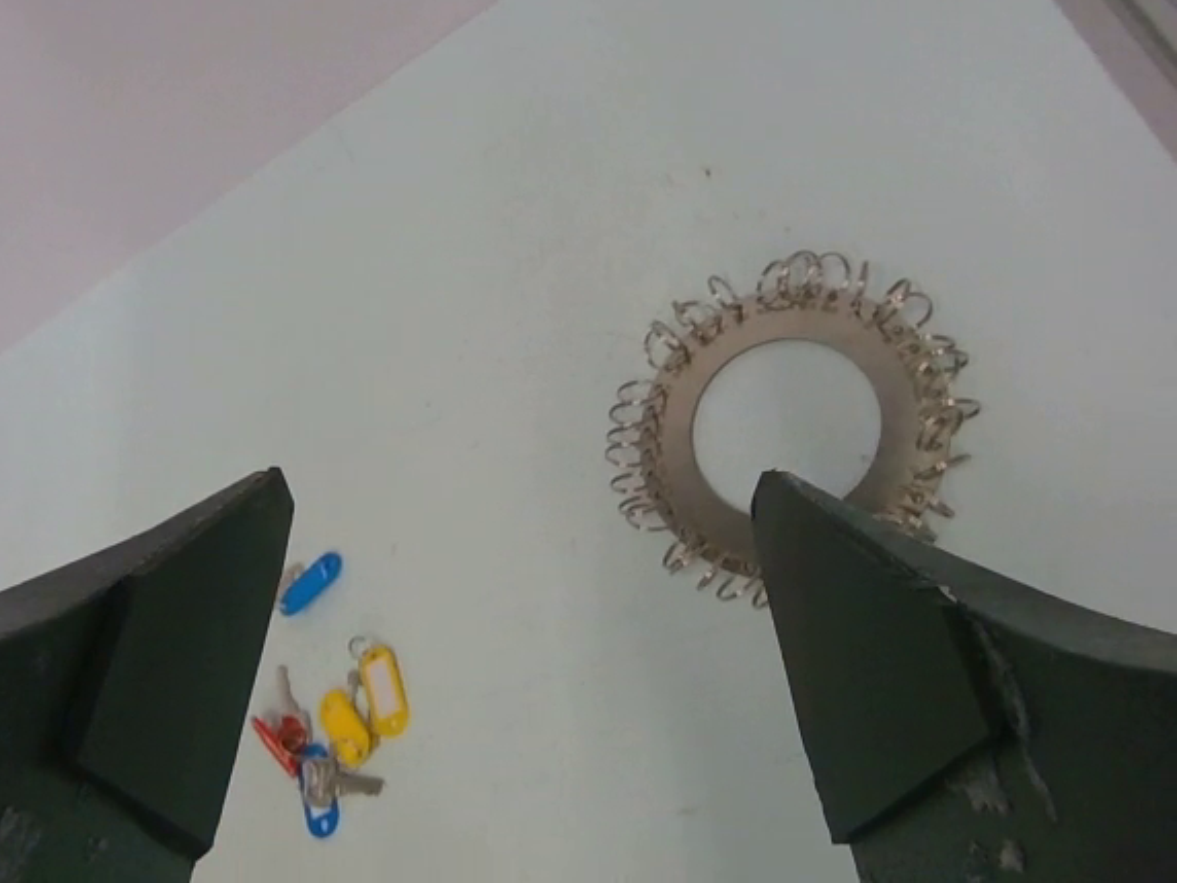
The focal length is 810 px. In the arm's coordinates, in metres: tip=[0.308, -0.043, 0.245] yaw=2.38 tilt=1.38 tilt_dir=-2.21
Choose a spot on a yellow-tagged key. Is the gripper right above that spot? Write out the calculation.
Yellow-tagged key: pixel (342, 723)
Going straight down, the gripper lands at: (837, 647)
Offset right in the image ≈ -0.264 m
Offset up in the image ≈ -0.018 m
Image right, in the arm's axes = (cos(yaw), sin(yaw)) = (cos(2.38), sin(2.38)) = (-0.724, 0.690)
Image up, in the arm's axes = (-sin(yaw), cos(yaw)) = (-0.690, -0.724)
Move = offset right * image right + offset up * image up = -0.264 * (-0.724, 0.690) + (-0.018) * (-0.690, -0.724) = (0.204, -0.169) m
New position = tip + move = (0.308, -0.043) + (0.204, -0.169) = (0.512, -0.212) m
Length of the move = sqrt(0.204^2 + (-0.169)^2) = 0.265 m
Lined up (within 0.02 m)? 0.265 >= 0.02, so no
